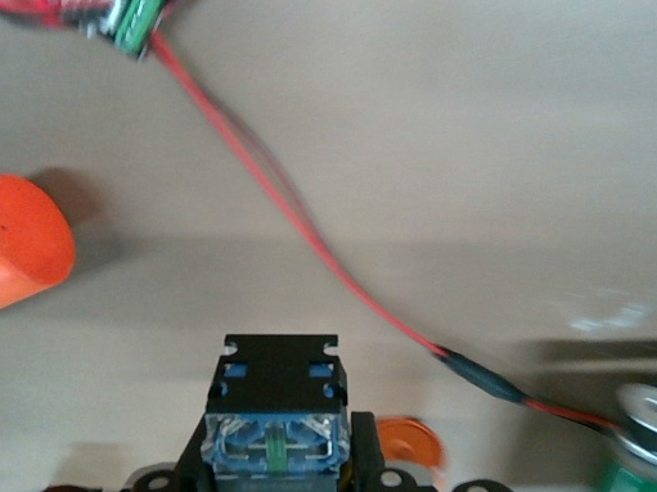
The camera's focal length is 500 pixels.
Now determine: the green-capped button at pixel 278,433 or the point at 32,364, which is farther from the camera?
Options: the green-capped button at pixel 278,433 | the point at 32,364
the point at 32,364
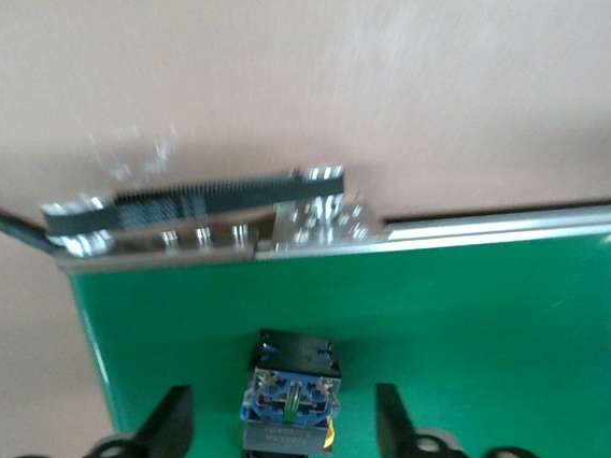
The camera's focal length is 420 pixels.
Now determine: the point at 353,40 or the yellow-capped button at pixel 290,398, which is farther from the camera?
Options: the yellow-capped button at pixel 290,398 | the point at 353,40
the point at 353,40
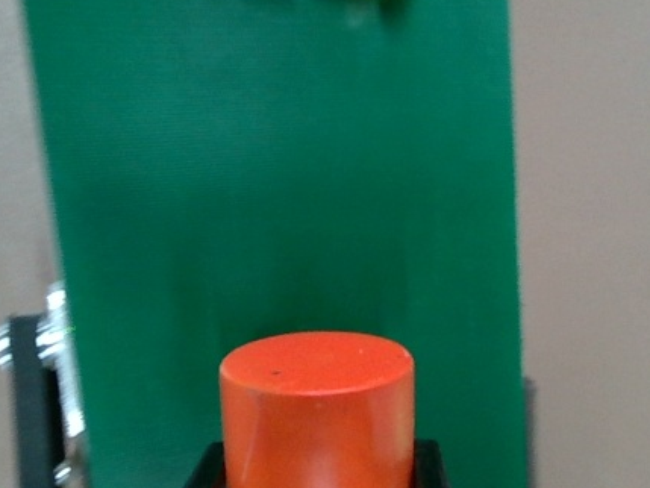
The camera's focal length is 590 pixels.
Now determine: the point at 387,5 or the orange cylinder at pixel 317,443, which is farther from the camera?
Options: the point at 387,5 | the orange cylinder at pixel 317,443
the point at 387,5
